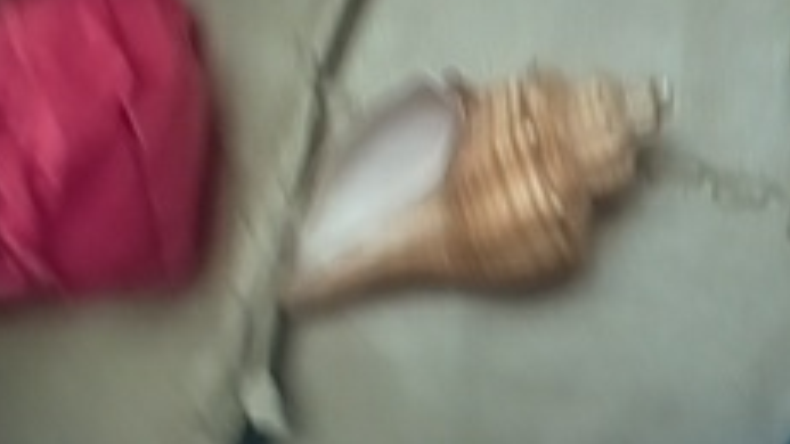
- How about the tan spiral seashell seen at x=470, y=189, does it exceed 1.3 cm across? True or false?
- true
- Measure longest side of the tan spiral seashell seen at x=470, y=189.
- around 5.0 cm
